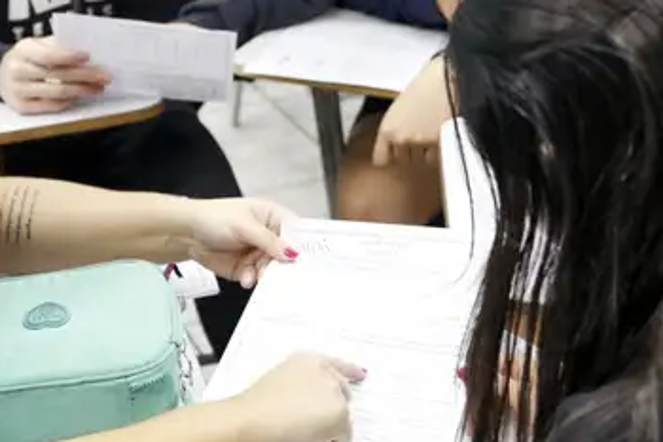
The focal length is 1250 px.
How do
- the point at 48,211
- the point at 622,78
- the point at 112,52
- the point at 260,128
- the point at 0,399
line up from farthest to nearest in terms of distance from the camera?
1. the point at 260,128
2. the point at 112,52
3. the point at 48,211
4. the point at 0,399
5. the point at 622,78

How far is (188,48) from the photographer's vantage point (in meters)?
1.78

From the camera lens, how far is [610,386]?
0.69 metres

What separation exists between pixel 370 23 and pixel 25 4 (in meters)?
0.59

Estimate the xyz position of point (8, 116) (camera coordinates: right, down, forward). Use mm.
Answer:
(-485, -156, 1866)

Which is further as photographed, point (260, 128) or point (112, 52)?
point (260, 128)

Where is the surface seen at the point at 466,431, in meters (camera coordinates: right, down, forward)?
(0.11, 0.16, 0.99)

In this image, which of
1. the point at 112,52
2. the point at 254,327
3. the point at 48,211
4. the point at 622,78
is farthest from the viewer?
the point at 112,52

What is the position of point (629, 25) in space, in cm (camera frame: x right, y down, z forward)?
(16, -10, 66)

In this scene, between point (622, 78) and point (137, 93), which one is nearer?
point (622, 78)

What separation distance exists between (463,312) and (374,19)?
102 centimetres

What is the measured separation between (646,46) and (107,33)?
1.25 metres

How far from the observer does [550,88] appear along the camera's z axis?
679 millimetres

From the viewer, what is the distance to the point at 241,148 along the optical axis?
346 cm

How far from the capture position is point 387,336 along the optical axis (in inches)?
48.5

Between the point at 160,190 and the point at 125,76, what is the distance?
26 cm

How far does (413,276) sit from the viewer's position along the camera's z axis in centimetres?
133

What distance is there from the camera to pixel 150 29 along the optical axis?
178 cm

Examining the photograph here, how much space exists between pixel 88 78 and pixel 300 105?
191 cm

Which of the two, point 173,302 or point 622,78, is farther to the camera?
point 173,302

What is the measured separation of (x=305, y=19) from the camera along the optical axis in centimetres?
216

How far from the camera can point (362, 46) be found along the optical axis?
81.6 inches

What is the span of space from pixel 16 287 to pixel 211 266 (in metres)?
0.32
